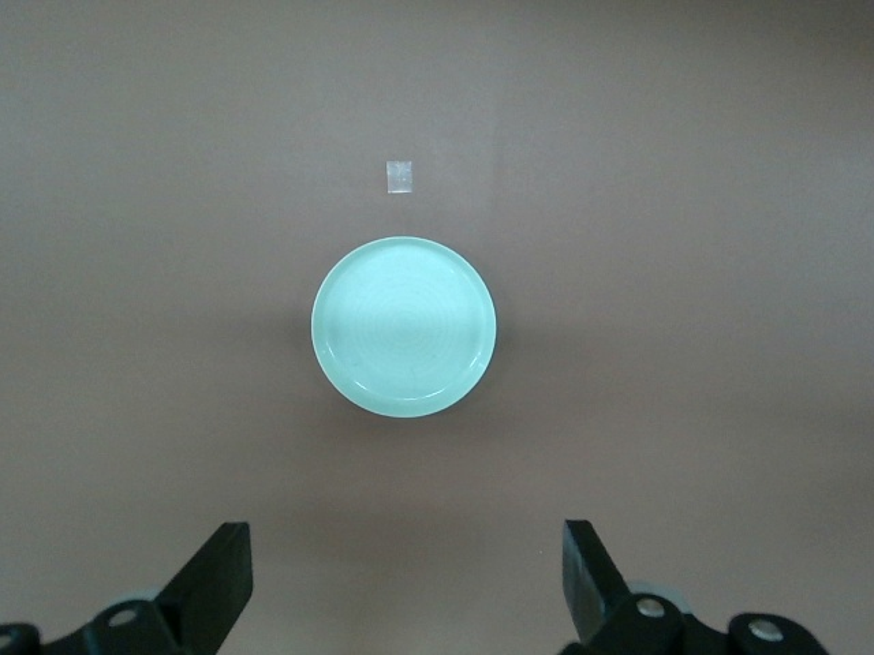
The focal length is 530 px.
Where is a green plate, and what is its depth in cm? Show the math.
Pixel: (404, 326)
Endpoints: (321, 286), (485, 367)
Span in pixels = √((485 - 321)² + (367 - 286)²) = 183 px
Real span ≈ 18.4 cm
Distance = focal length × real span / span in pixels = 530 × 18.4 / 183 = 53.3 cm
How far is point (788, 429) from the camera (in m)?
0.58
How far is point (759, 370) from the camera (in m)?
0.57
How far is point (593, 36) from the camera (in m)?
0.50
